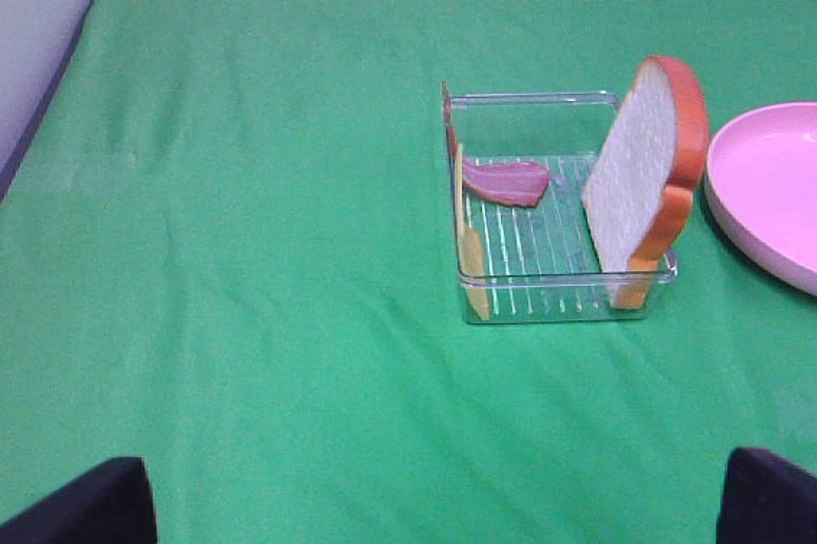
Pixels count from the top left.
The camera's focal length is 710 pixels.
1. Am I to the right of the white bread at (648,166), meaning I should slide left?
no
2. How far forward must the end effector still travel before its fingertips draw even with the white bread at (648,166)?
Something like 31.5 centimeters.
